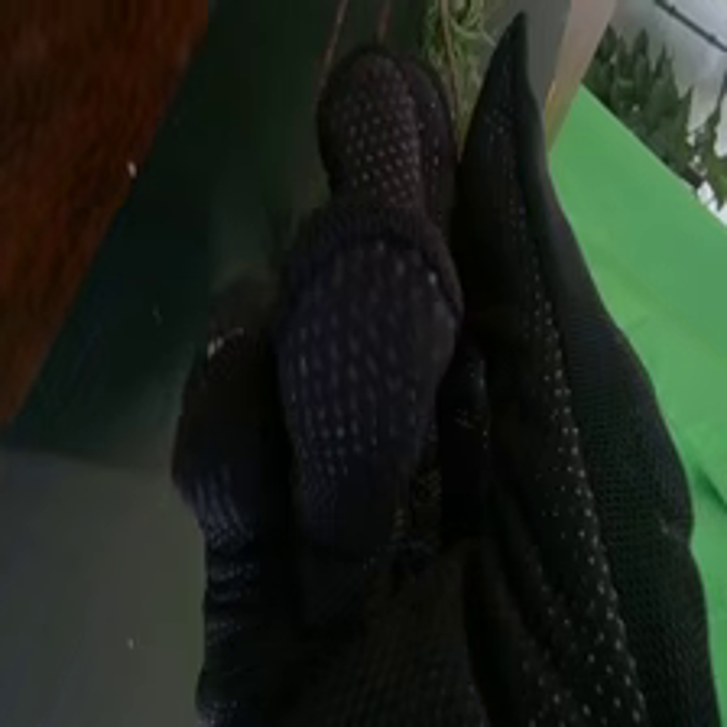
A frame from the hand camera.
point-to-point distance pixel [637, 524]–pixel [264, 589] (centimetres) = 6.7
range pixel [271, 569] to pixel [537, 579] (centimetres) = 4.9
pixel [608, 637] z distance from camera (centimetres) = 5.7
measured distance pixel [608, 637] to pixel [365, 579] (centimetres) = 4.0
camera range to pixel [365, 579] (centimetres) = 6.8
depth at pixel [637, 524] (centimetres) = 6.0
